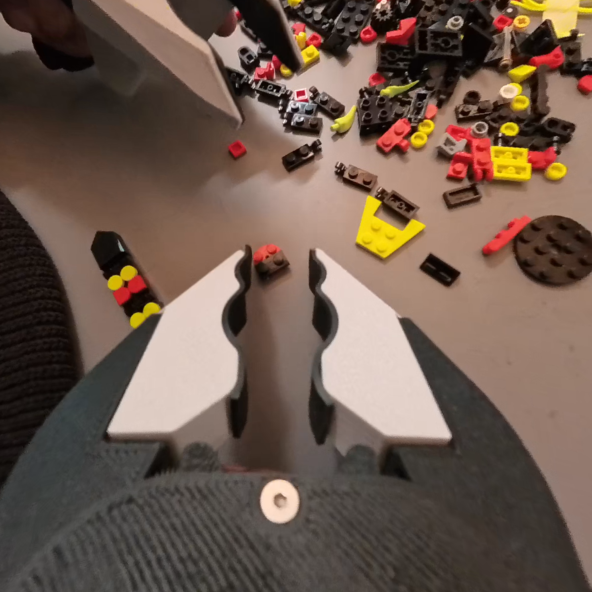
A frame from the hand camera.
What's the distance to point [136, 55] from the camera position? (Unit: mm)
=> 107 millimeters.
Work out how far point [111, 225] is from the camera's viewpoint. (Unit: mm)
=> 176 millimeters.
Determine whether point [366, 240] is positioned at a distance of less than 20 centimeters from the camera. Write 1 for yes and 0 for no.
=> 1
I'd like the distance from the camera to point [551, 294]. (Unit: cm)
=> 14.9 centimeters.
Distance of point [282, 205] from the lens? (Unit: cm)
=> 16.9 centimeters.
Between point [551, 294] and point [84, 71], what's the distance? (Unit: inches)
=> 11.7 inches.
